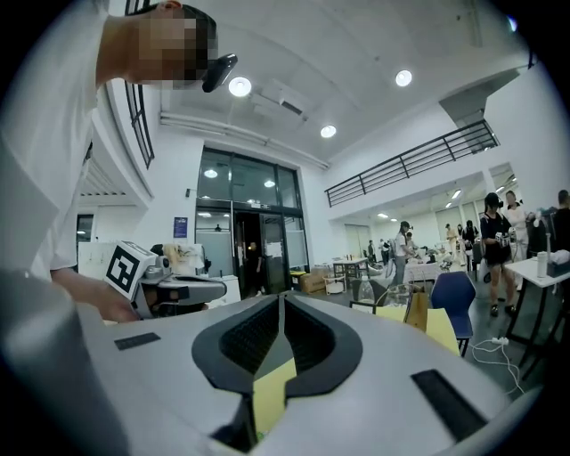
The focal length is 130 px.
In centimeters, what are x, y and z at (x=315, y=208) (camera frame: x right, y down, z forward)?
(120.2, -75.9, 482.1)

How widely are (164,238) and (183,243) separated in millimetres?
438

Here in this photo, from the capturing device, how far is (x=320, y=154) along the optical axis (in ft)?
16.522

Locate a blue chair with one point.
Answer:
(454, 299)

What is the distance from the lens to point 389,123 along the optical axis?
3121 millimetres

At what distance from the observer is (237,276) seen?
317.6cm

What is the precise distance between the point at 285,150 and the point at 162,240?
4387 mm

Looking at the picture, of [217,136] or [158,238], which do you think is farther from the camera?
[217,136]

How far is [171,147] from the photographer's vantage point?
2.493m

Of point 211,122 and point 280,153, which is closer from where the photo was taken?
point 211,122

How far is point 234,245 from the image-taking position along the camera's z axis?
3303mm

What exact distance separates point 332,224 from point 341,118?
12.701 feet

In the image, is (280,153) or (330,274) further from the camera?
(280,153)

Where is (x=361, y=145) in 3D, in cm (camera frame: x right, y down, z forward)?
(290.9, -312.6, 412.6)

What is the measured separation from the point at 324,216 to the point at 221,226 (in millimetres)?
3632

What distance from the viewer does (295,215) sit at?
456.1 cm

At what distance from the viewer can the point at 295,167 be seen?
4.868 meters

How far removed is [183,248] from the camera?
2207mm
